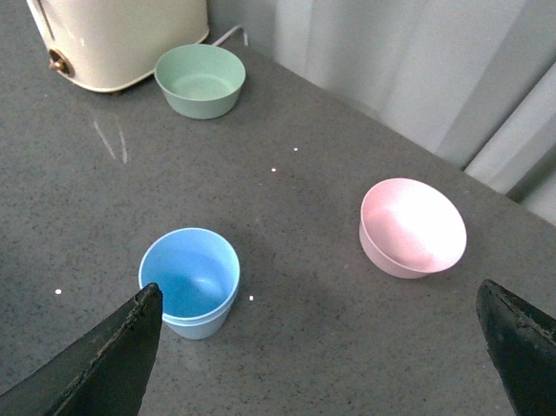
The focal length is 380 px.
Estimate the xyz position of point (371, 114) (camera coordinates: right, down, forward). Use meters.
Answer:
(0.146, -0.146, 0.592)

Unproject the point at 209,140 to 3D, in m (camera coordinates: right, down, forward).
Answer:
(-0.091, -0.090, 0.508)

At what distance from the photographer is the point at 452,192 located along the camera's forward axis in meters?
0.511

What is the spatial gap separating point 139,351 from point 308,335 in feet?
1.023

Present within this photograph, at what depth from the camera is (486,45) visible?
1.334 ft

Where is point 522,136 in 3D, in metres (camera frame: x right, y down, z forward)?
(0.288, -0.084, 0.439)

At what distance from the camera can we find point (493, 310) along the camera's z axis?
0.092 m

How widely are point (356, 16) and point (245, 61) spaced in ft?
0.646

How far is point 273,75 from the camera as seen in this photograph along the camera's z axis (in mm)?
606

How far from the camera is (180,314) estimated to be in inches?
13.63

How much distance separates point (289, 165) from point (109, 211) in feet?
0.739

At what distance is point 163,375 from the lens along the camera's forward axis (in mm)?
340

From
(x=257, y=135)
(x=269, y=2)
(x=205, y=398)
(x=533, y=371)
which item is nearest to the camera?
(x=533, y=371)

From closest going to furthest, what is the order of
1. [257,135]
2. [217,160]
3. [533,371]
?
[533,371] → [217,160] → [257,135]

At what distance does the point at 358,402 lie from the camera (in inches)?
13.68

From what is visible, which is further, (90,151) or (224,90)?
(224,90)

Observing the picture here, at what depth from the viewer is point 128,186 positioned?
45.0cm

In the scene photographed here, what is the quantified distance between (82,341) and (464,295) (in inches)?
17.10

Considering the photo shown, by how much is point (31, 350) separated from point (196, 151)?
278 millimetres

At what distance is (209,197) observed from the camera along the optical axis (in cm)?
45.5

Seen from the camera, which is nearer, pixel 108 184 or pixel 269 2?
pixel 108 184

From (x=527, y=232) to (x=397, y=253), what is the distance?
0.646 ft
